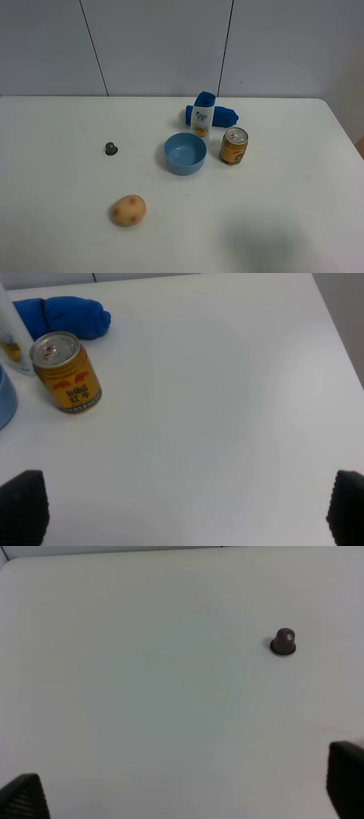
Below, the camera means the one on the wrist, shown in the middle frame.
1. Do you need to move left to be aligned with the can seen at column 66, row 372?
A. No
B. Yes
B.
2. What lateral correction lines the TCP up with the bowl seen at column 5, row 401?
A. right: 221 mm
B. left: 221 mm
B.
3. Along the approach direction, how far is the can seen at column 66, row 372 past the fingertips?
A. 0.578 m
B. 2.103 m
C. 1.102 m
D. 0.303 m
D.
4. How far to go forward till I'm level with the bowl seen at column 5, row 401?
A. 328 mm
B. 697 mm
A.
